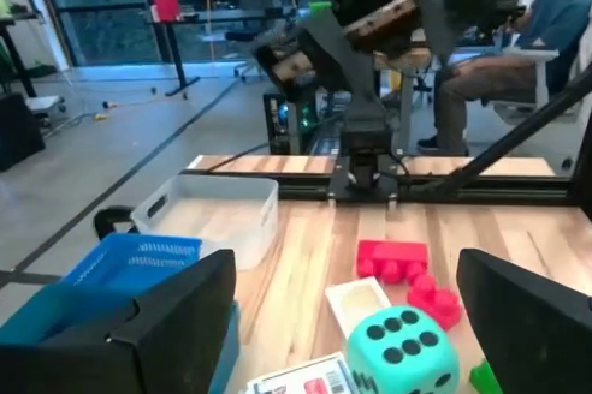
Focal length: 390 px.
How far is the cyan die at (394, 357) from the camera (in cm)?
36.9
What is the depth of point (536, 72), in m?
1.690
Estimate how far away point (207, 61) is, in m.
5.037
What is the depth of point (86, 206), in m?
2.521
